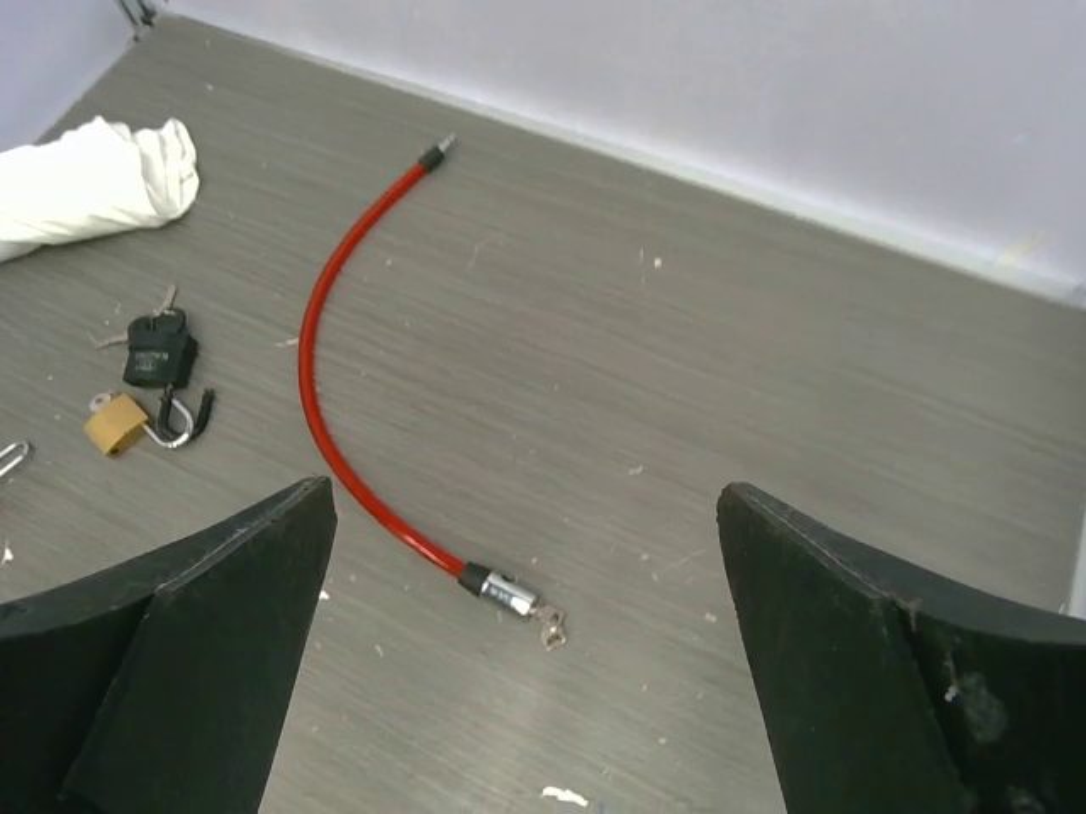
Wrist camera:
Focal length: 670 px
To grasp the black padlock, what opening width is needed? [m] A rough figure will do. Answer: 0.06 m
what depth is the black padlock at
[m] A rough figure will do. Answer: 0.60 m
